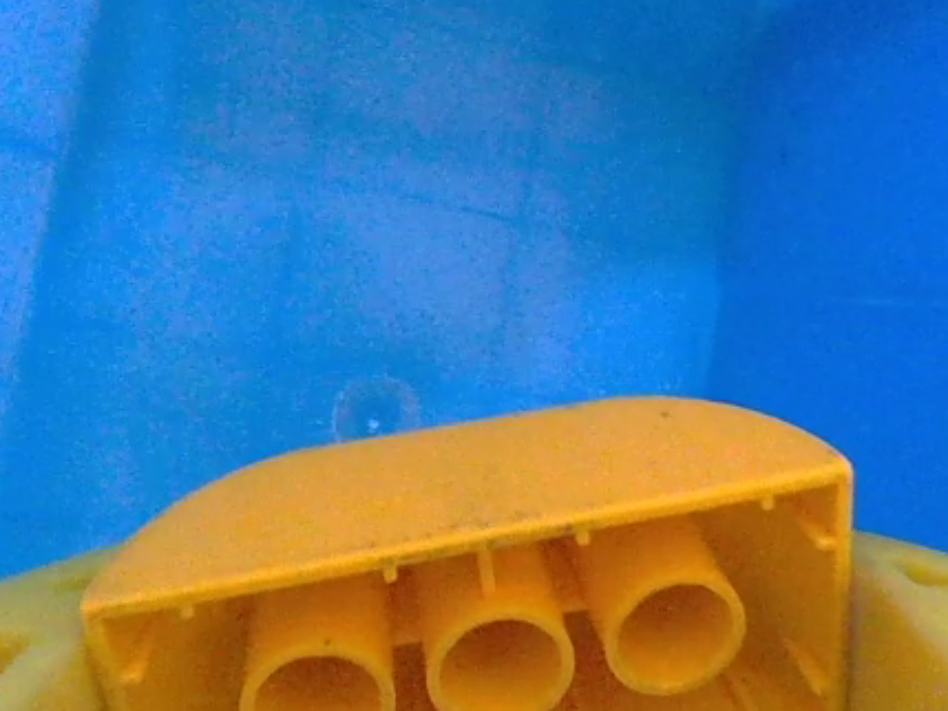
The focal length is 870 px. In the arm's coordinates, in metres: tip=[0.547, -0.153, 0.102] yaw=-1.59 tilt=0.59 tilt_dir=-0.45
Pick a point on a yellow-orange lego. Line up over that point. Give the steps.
Yellow-orange lego: at (588, 590)
Going straight down, the gripper lands at: (503, 580)
Offset right in the picture ≈ 0.004 m
Offset up in the picture ≈ 0.002 m
Picture right, in the arm's axes = (cos(yaw), sin(yaw)) = (cos(-1.59), sin(-1.59)) = (-0.019, -1.000)
Picture up, in the arm's axes = (-sin(yaw), cos(yaw)) = (1.000, -0.019)
Move = offset right · picture right + offset up · picture up = 0.004 · (-0.019, -1.000) + 0.002 · (1.000, -0.019) = (0.002, -0.004) m
New position = tip + move = (0.547, -0.153) + (0.002, -0.004) = (0.549, -0.157) m
Length of the move = √(0.002² + (-0.004)²) = 0.004 m
Lined up to begin with (within 0.02 m)? 0.004 < 0.02, so yes
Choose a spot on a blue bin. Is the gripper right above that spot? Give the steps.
Blue bin: at (283, 85)
Going straight down, the gripper lands at: (503, 580)
Offset right in the picture ≈ -0.021 m
Offset up in the picture ≈ 0.071 m
Picture right, in the arm's axes = (cos(yaw), sin(yaw)) = (cos(-1.59), sin(-1.59)) = (-0.019, -1.000)
Picture up, in the arm's axes = (-sin(yaw), cos(yaw)) = (1.000, -0.019)
Move = offset right · picture right + offset up · picture up = -0.021 · (-0.019, -1.000) + 0.071 · (1.000, -0.019) = (0.071, 0.020) m
New position = tip + move = (0.547, -0.153) + (0.071, 0.020) = (0.618, -0.133) m
Length of the move = √(0.071² + 0.020²) = 0.074 m
Lined up (within 0.02 m)? 0.074 ≥ 0.02, so no
